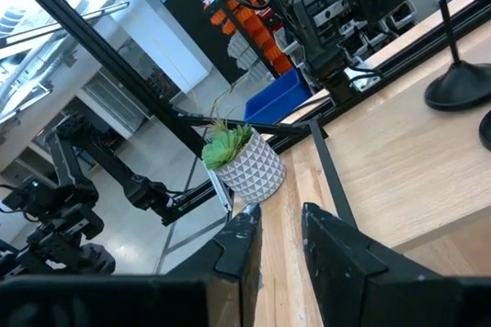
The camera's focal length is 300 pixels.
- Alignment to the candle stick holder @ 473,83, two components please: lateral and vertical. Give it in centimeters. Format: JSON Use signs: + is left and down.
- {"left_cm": -19.5, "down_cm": -3.0}
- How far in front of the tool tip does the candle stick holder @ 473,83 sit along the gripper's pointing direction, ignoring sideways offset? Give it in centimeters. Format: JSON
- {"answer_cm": 18.5}
